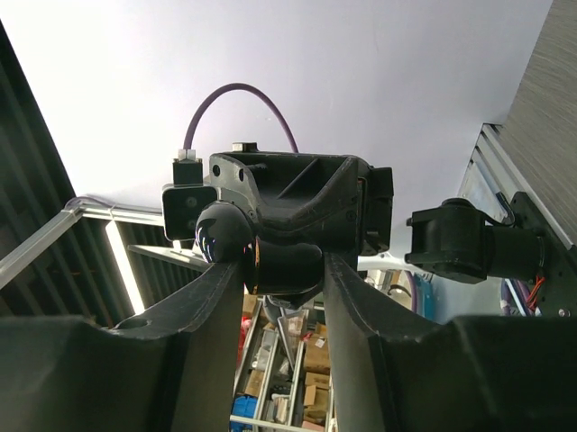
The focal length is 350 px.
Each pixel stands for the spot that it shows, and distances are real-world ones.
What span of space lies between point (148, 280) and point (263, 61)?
10.354ft

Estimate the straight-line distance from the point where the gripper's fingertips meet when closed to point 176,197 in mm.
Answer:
144

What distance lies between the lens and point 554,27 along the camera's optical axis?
0.456 metres

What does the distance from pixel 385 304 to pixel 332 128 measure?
0.632 m

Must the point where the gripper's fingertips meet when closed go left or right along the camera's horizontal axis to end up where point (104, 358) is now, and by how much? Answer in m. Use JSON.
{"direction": "left", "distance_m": 0.019}

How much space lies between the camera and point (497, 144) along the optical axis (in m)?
0.578

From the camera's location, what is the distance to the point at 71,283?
2699 mm

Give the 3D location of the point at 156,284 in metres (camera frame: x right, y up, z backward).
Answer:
(-1.330, -0.691, -3.506)

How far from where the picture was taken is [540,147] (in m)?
0.451

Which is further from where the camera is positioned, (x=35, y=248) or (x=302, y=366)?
(x=302, y=366)

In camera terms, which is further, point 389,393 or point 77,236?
point 77,236

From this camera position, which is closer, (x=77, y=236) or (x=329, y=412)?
(x=77, y=236)

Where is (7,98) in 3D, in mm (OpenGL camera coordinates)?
(-1580, 656, -1956)

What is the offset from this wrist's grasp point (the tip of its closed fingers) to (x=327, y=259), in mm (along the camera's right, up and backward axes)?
(16, 2, 21)

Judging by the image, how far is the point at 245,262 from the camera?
132 millimetres

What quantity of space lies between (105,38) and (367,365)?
76.1 cm

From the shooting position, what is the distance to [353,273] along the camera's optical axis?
0.367 feet

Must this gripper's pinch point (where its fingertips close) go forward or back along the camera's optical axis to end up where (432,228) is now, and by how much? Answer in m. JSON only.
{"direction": "forward", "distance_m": 0.258}

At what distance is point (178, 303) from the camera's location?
3.39 inches

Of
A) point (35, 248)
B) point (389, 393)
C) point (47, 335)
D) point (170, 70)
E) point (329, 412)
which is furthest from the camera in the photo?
point (329, 412)

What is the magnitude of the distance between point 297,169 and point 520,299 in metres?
0.405

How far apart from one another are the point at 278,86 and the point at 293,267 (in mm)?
579

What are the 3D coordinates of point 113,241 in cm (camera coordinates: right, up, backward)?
(-135.4, -20.0, -268.9)

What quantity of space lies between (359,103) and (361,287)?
0.605 meters

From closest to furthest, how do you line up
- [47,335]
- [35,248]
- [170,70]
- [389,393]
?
[47,335] → [389,393] → [170,70] → [35,248]

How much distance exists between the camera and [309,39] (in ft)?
1.956

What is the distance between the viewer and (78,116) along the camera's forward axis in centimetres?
74.6
